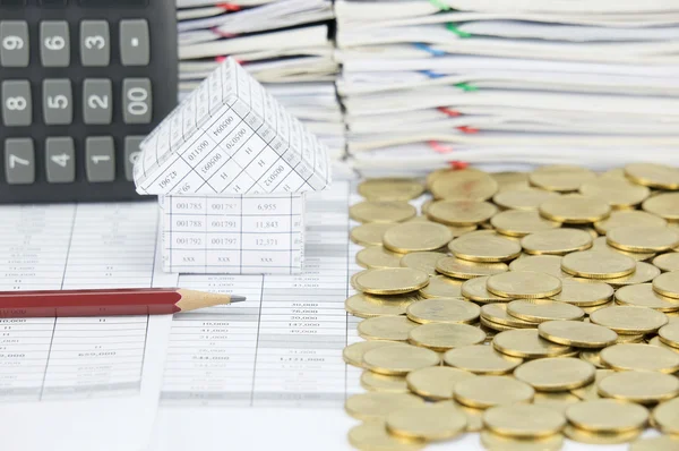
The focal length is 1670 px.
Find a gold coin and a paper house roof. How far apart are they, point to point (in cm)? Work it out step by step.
Gold coin: at (523, 420), depth ≈ 41.1 cm
Paper house roof: at (231, 144), depth ≈ 47.5 cm
Gap across the image ≈ 10.4 cm
Depth gap = 47.5 − 41.1 = 6.4 cm
Straight-line distance = √(gap across the image² + depth gap²) = √(10.4² + 6.4²) = 12.2 cm
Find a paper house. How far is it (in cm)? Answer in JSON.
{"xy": [232, 178], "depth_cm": 47.7}
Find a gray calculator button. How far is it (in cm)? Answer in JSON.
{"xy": [60, 160], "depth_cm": 52.3}
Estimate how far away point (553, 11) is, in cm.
53.7
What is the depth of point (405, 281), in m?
0.47
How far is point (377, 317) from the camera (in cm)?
46.1
